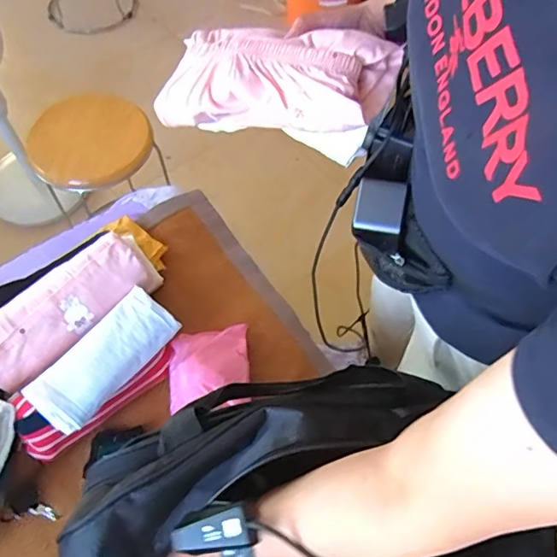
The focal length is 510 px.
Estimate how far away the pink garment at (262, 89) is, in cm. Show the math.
Endpoints: (180, 60), (384, 105)
True span: about 21.4 cm
Apparent span = sqrt((384 - 180)^2 + (105 - 60)^2) = 209 px
Distance = focal length * true span / apparent span = 510 * 21.4 / 209 = 52.2 cm
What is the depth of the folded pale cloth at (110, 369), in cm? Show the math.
Endpoints: (42, 417), (163, 307)
True span: about 23.3 cm
Apparent span = sqrt((163 - 42)^2 + (417 - 307)^2) = 164 px
Distance = focal length * true span / apparent span = 510 * 23.3 / 164 = 72.5 cm
